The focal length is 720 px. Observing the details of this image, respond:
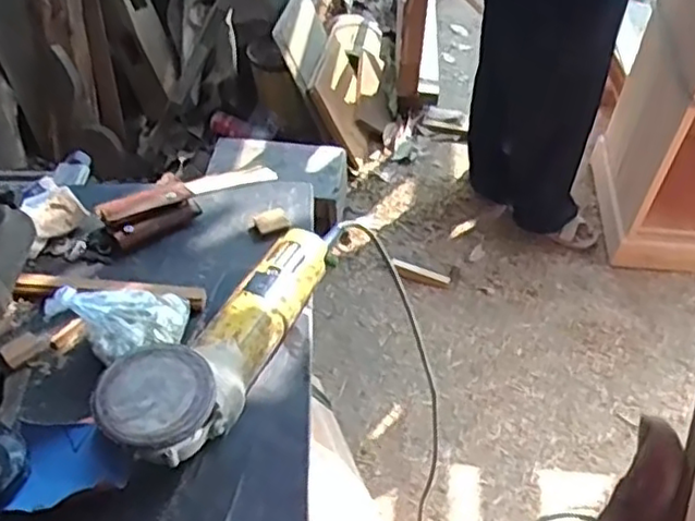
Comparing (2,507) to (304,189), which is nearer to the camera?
(2,507)

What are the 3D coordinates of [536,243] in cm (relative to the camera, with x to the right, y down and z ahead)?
(52.8, -4.7, 201.6)

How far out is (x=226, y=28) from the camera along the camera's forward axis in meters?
1.986

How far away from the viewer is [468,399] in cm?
168.7

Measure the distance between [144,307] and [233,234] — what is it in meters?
0.148

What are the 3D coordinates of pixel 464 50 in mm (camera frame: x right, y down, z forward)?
(438, -784, 2696)

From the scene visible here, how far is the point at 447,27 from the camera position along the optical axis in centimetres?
275.0

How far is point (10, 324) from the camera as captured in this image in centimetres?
73.9

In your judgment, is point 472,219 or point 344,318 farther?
point 472,219

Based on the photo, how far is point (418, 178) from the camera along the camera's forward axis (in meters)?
2.173

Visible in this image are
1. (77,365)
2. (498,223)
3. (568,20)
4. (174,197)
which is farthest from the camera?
(498,223)

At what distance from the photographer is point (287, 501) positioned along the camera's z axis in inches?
24.46

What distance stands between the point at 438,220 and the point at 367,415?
66.9 centimetres

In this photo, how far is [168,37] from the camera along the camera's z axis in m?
2.120

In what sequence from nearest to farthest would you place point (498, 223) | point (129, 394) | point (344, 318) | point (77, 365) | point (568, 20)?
1. point (129, 394)
2. point (77, 365)
3. point (568, 20)
4. point (344, 318)
5. point (498, 223)

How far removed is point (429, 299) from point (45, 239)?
4.003ft

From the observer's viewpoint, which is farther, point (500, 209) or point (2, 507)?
point (500, 209)

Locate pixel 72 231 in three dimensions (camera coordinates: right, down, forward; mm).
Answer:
(-312, -33, 818)

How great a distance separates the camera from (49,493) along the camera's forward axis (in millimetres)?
633

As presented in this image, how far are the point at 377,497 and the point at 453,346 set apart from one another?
0.430 m

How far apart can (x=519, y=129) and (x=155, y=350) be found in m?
1.472

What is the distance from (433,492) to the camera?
158.6 centimetres

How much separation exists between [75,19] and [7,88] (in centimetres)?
31.7
